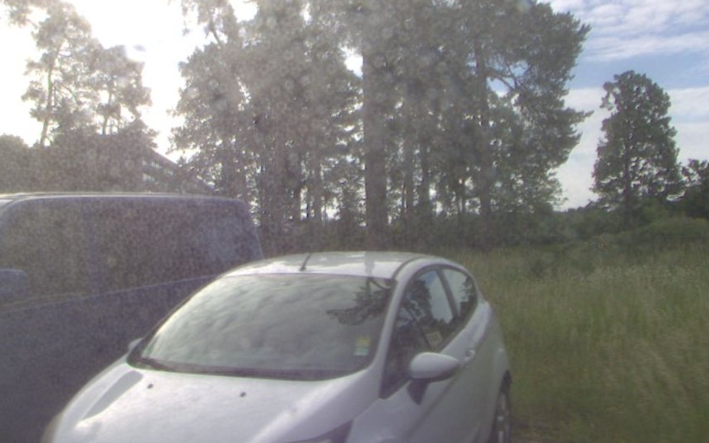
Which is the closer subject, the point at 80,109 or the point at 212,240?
the point at 212,240

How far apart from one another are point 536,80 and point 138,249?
45248 millimetres

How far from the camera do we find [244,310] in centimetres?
547

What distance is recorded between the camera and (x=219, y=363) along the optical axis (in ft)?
13.1

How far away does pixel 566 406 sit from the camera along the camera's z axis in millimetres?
6577

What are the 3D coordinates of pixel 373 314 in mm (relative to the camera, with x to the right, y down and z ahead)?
(126, 650, 5926)

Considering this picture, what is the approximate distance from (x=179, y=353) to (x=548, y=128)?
43881 mm

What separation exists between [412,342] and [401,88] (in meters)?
48.4

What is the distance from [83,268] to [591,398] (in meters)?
4.19

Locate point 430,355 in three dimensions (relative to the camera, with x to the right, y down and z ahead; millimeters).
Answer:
(350, 621, 3964)

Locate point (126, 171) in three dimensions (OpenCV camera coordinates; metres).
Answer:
(-16.98, -3.60, 58.59)

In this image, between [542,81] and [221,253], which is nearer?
[221,253]

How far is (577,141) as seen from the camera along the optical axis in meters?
46.5

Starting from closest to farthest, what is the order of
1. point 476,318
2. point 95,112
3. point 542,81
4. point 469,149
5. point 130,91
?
point 476,318 < point 542,81 < point 469,149 < point 130,91 < point 95,112

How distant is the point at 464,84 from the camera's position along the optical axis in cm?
4650

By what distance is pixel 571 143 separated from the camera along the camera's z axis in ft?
150

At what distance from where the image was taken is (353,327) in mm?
5967

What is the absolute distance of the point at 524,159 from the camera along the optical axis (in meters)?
46.1

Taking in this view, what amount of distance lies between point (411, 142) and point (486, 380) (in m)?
44.1

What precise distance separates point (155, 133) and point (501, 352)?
57592 millimetres

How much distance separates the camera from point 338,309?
19.7 feet

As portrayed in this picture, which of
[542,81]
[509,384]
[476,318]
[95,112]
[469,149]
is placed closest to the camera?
[476,318]

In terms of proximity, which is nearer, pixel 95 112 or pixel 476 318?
pixel 476 318
